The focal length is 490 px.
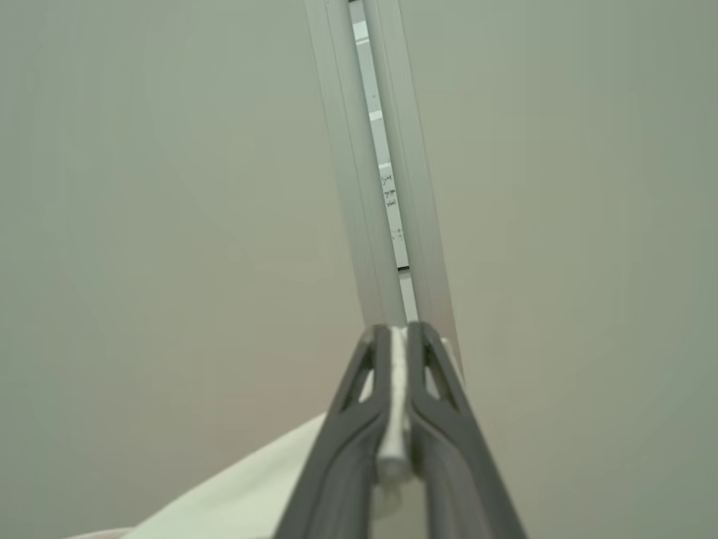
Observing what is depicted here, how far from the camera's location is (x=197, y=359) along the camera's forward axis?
45.9 cm

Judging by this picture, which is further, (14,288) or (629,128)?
(14,288)

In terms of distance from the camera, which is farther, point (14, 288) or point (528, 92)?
point (14, 288)

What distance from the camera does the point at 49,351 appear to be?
0.493m

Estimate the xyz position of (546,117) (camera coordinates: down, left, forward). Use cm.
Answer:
(-11.9, -14.8, 38.5)

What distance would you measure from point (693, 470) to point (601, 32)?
35.6 cm

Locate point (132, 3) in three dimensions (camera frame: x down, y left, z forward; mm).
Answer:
(-235, 200, 448)

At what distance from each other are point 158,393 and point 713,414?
0.490 meters

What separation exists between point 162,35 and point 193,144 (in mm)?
99

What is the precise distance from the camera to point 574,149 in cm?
38.3

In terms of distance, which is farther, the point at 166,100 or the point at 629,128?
the point at 166,100

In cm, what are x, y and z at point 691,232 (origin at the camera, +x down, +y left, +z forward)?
(-2.9, -25.9, 36.8)

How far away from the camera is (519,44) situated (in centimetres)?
38.4

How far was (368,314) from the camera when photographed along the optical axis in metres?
0.419

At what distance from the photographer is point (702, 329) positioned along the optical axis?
370 mm

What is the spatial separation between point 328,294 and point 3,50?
15.58 inches

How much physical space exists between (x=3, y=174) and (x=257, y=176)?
0.267 meters

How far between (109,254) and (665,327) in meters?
0.493

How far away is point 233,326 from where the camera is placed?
449 millimetres

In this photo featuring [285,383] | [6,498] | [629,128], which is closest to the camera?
[629,128]

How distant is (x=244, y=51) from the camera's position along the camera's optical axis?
0.427 meters

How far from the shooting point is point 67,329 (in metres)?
0.487

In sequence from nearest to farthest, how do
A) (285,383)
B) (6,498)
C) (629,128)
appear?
(629,128) → (285,383) → (6,498)
